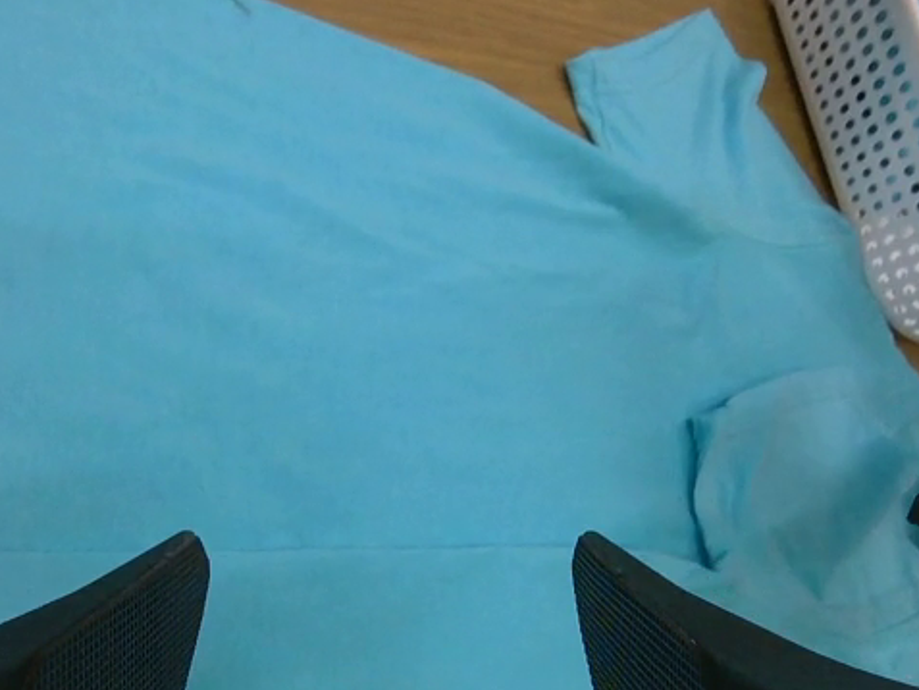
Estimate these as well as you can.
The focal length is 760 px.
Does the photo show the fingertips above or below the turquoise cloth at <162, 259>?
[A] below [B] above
[A]
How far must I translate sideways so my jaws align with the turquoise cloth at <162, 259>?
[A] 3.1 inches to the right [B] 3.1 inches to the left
[B]
